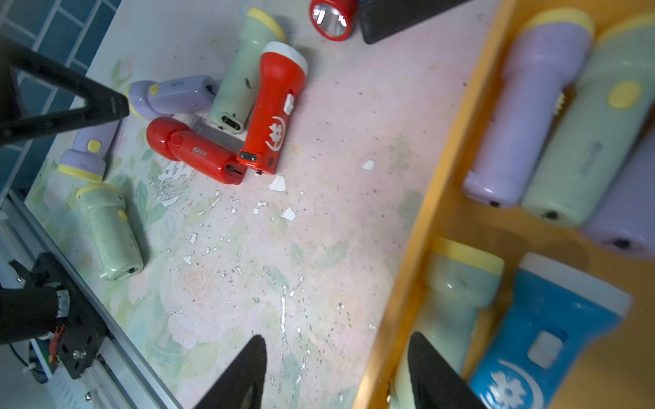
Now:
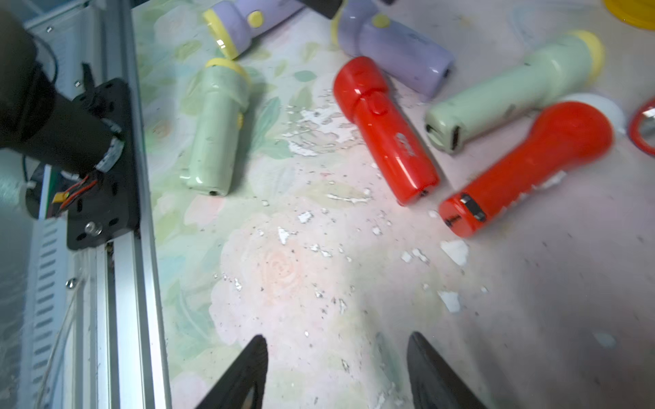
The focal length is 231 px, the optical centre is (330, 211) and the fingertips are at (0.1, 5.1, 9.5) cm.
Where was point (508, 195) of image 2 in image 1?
[265, 133]
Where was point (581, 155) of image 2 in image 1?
[291, 79]
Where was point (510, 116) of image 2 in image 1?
[252, 85]
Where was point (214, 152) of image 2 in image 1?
[112, 246]
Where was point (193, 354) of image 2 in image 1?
[178, 370]
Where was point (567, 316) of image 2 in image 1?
[346, 168]
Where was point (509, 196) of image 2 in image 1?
[265, 134]
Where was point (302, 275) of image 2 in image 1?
[209, 272]
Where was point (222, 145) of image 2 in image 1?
[115, 238]
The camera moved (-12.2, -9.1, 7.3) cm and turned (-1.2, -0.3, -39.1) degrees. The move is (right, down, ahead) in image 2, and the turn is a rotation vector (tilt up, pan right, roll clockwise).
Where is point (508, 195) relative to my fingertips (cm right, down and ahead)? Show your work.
Match in image 1: (265, 133)
Lens distortion: small
Corrected for the turn = (265, 133) rotated by (1.2, 0.3, 39.1) degrees = (331, 105)
Disparity in x = 331 - 508 = -177 px
Pixels from centre = 331 - 330 = 1 px
Depth = (focal length · move right - pixels from centre · move ahead) / disparity = (231 · (-12.2) - 1 · 7.3) / (-177) = (-2818.2 - 7.3) / (-177) = -2825.5 / (-177) = 16.0 cm
Right of the camera = (x - centre x) · depth / focal length = (508 - 330) · 16.0 / 231 = 12.3 cm
Down from the camera = (y - centre y) · depth / focal length = (195 - 211) · 16.0 / 231 = -1.1 cm
Offset = (right, down, depth) - fingertips = (12.3, -1.1, 16.0) - (0.1, 5.1, 9.5) = (12.2, -6.2, 6.5) cm
Is that point where the fingertips would close? no
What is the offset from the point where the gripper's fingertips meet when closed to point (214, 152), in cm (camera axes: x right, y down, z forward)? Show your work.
Match in image 1: (112, 246)
Lens distortion: small
Corrected for the turn = (112, 246) rotated by (1.2, 0.3, 39.1) degrees = (142, 97)
Disparity in x = 142 - 214 = -72 px
Pixels from centre = 142 - 330 = -188 px
Depth = (focal length · move right - pixels from centre · move ahead) / disparity = (231 · (-12.2) - (-188) · 7.3) / (-72) = (-2818.2 - (-1372.4)) / (-72) = -1445.8 / (-72) = 20.1 cm
Right of the camera ≈ -10.1 cm
Down from the camera ≈ -4.8 cm
Offset = (right, down, depth) - fingertips = (-10.1, -4.8, 20.1) - (0.1, 5.1, 9.5) = (-10.2, -9.9, 10.6) cm
Is that point where the fingertips would close? no
